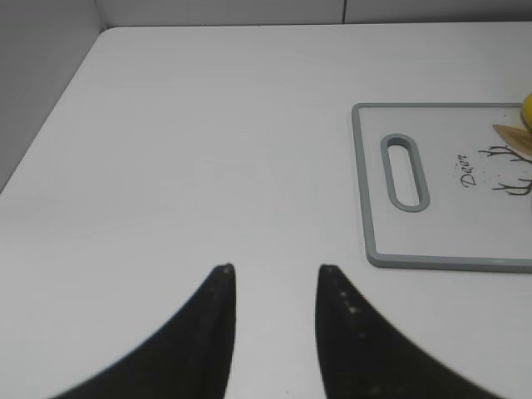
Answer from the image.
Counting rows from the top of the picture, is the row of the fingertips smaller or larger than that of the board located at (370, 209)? The row number is larger for the fingertips.
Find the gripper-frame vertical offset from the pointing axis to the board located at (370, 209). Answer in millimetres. The up/down offset of the board located at (370, 209) from the tool axis, in the gripper frame, is 90 millimetres down.
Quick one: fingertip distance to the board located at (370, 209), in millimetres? Distance from the claw tips to the board located at (370, 209) is estimated at 302 millimetres.
